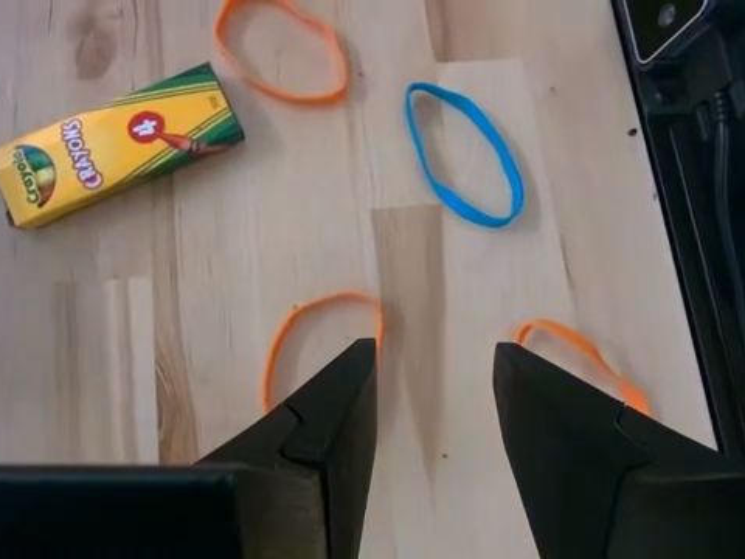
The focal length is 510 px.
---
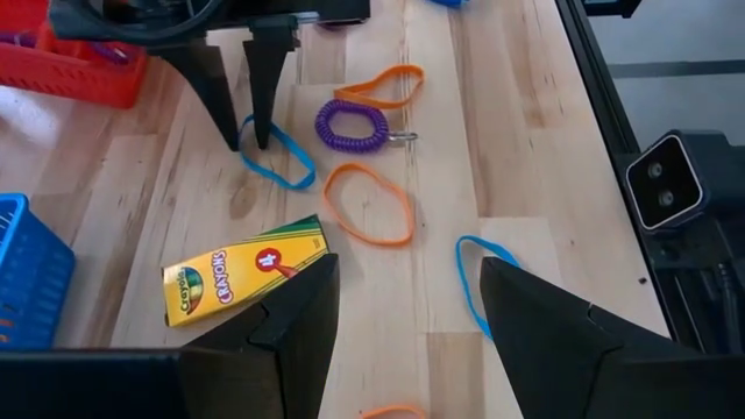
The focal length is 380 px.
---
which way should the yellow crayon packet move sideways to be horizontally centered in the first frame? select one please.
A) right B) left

A

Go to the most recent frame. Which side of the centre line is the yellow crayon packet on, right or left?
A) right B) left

B

